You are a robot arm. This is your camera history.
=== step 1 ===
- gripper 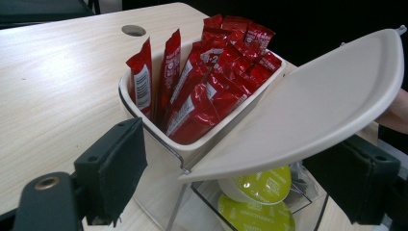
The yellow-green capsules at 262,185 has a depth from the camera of 0.129m.
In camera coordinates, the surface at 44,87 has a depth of 0.278m.
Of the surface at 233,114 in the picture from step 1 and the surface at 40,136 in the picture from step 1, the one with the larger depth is the surface at 40,136 in the picture from step 1.
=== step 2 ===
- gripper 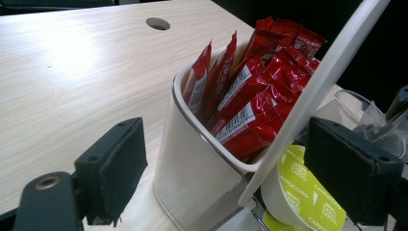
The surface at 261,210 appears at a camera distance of 0.144m.
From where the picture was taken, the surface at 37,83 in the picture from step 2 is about 0.249m away.
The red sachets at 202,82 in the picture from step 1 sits 0.130m from the camera.
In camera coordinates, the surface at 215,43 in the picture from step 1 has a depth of 0.170m.
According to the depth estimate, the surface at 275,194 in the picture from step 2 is 0.121m from the camera.
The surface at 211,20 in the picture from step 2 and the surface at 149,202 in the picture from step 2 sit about 0.449m from each other.
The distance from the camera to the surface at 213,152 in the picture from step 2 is 0.101m.
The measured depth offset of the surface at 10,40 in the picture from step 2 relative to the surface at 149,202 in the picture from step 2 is 0.080m.
